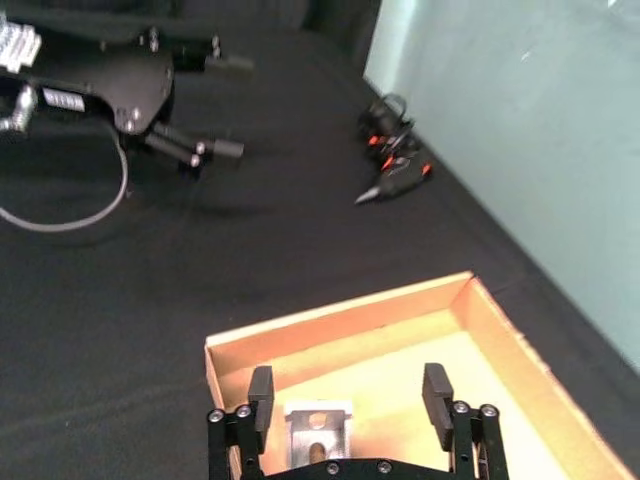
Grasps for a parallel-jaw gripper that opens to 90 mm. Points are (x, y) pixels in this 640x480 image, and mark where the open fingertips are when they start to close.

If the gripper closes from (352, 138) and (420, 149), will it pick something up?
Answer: Yes

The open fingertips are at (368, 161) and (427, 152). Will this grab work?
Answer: Yes

